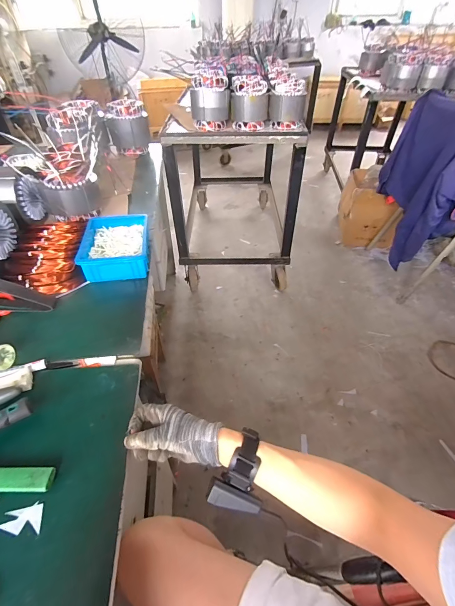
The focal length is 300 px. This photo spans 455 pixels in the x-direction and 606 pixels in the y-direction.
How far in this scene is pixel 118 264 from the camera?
25.11 inches

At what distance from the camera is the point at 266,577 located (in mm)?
426

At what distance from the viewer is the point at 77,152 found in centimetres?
84.1

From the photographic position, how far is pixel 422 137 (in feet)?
4.304

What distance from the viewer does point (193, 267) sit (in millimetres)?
1629

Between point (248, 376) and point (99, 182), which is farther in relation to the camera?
point (248, 376)

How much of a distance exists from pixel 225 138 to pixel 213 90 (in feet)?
0.562

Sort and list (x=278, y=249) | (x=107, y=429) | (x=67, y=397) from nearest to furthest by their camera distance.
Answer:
(x=107, y=429) → (x=67, y=397) → (x=278, y=249)

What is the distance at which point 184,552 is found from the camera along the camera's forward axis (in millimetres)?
443

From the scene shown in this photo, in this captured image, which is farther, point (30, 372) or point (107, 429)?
point (30, 372)

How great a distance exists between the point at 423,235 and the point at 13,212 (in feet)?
5.039

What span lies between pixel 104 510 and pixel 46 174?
76.3 centimetres

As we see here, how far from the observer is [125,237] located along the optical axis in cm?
73.0

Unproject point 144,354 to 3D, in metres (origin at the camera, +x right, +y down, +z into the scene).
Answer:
(-0.239, 0.149, 0.868)

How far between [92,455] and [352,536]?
0.328 meters

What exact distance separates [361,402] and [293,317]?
0.485 metres

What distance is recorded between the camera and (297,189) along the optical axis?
4.225 feet

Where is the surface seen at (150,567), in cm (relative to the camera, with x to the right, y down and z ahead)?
(-11.3, 38.5, 43.7)

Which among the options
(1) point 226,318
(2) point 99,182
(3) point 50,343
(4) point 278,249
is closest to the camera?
(3) point 50,343

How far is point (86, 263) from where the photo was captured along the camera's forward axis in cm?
62.1

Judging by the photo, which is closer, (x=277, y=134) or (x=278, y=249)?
(x=277, y=134)

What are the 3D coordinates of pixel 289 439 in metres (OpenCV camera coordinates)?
(0.229, 0.506, 1.109)

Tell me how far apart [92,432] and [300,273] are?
157.8 cm
